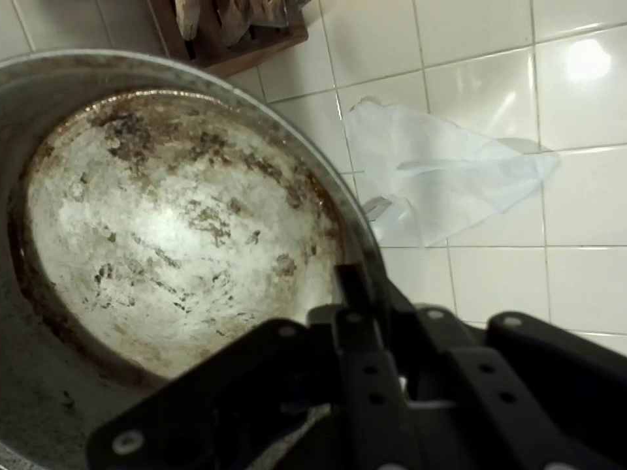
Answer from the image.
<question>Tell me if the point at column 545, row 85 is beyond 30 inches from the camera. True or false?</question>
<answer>false</answer>
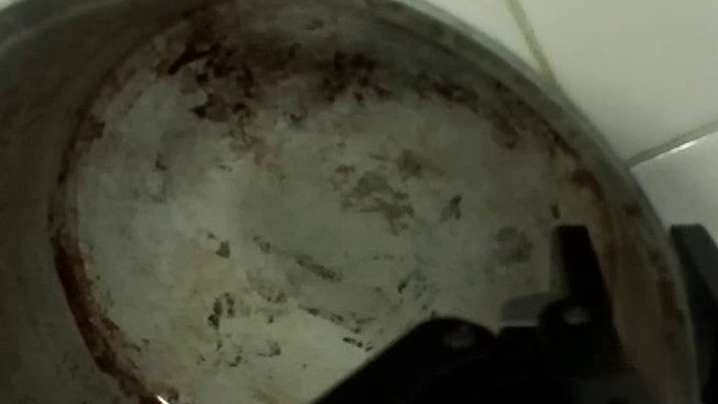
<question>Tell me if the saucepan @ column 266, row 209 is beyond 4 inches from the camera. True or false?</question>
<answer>true</answer>
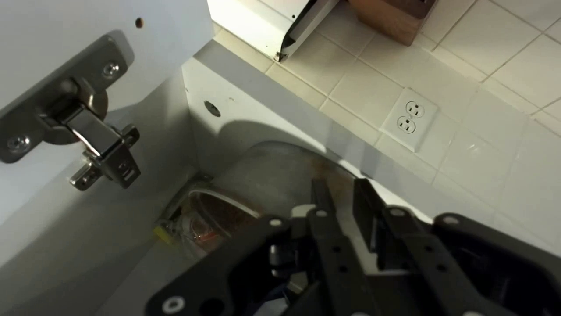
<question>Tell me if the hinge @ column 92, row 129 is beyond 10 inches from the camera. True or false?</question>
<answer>false</answer>
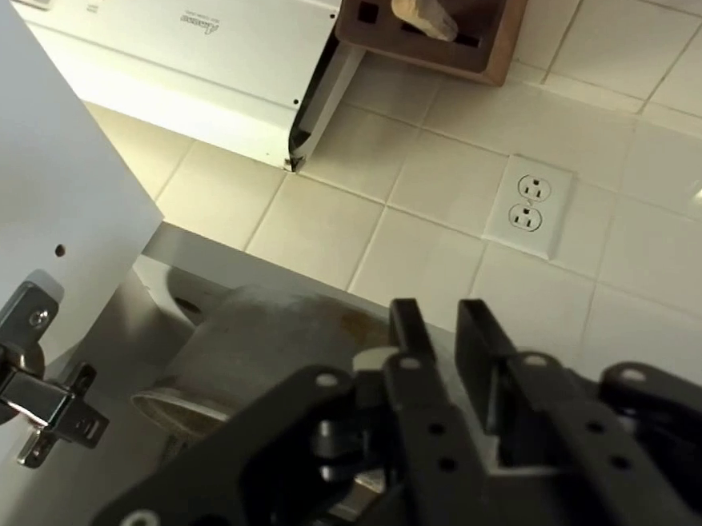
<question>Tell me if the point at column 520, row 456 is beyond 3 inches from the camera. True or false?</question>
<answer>true</answer>
